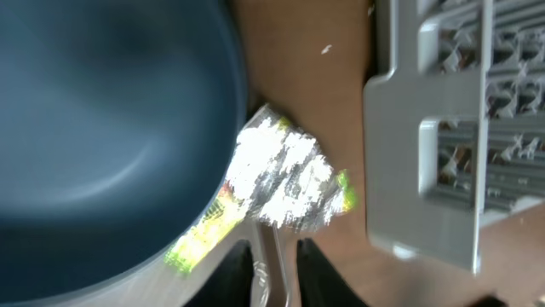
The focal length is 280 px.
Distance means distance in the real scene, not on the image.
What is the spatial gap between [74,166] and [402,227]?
255 mm

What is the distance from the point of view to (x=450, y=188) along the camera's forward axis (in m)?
0.207

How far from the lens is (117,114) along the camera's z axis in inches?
6.97

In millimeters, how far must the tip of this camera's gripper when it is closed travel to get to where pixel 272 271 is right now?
161

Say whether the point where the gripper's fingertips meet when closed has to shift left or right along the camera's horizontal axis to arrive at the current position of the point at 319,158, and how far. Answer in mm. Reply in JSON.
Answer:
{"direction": "right", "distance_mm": 34}

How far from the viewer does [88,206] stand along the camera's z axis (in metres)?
0.175

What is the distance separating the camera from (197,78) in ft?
0.579

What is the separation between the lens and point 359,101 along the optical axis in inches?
10.21

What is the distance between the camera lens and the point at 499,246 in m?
0.397

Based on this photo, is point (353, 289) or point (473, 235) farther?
point (353, 289)

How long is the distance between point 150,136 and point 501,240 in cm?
48.7

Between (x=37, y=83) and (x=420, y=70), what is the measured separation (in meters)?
0.253

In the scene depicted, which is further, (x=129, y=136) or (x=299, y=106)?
(x=299, y=106)

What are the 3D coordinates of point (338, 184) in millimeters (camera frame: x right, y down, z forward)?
(48, 23, 205)

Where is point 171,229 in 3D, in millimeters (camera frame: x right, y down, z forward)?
(-58, 43, 155)

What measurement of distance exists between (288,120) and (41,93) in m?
0.164

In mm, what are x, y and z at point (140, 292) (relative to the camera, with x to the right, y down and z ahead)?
(-97, 100, 197)

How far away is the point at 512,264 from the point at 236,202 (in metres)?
0.470

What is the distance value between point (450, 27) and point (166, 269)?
0.874 ft

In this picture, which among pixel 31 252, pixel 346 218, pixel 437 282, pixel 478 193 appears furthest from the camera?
pixel 437 282

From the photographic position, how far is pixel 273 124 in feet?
0.632

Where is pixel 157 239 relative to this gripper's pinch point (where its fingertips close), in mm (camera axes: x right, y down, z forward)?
(-65, 14, 59)

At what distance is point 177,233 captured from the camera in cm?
15.2

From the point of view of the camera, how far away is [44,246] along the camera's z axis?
0.155 meters

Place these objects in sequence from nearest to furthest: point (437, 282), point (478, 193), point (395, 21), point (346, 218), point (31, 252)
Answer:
point (31, 252) → point (478, 193) → point (395, 21) → point (346, 218) → point (437, 282)

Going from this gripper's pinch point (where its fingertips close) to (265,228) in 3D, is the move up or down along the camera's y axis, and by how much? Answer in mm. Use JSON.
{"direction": "down", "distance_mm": 29}

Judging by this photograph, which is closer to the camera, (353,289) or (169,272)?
(169,272)
